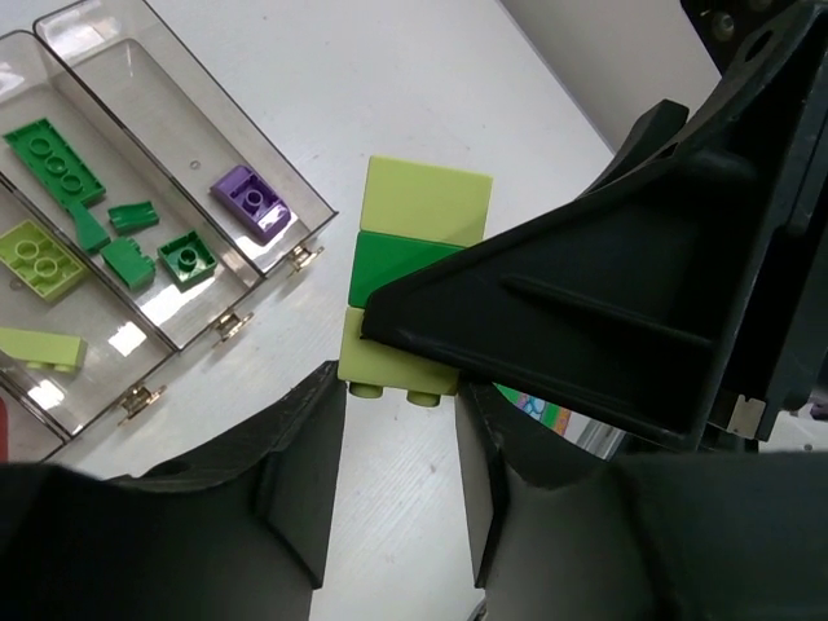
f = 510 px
1. From a fixed spot the same distance from both, which of the purple block at (242, 190) or the lime brick at (421, 201) would need less zoom to fill the frame?
the purple block
2. After rotating the image a quarter turn to the right, would the lime brick at (421, 201) sit below or above the purple block at (242, 190)?
below
3. One statement says the green brick at (39, 145) is right of the image centre; another says it is left. Which should be accepted, the first or the second?
the second
4. Which would survive longer if the image were gradually cropped from the right: the lime brick at (421, 201) or the green brick at (39, 145)?
the green brick
5. Subtracting the camera distance of the purple block at (242, 190) from that of the lime brick at (421, 201), is the result negative or positive?
negative
6. Suppose both were swapped for identical balls at the same spots. Which ball would appear tinier, the lime brick at (421, 201) or the purple block at (242, 190)?
the purple block
